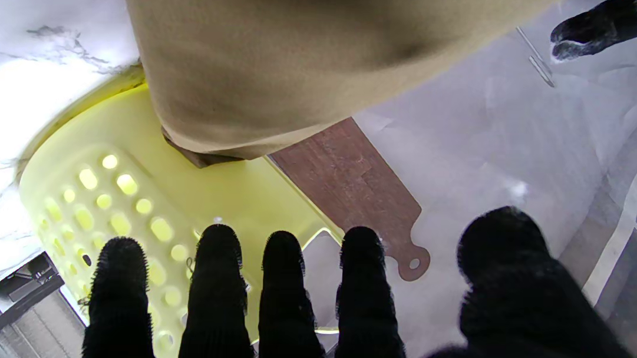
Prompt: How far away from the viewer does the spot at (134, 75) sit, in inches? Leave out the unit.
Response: 7.9

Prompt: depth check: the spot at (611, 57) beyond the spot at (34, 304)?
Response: Yes

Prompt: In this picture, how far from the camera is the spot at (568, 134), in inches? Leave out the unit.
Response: 28.9

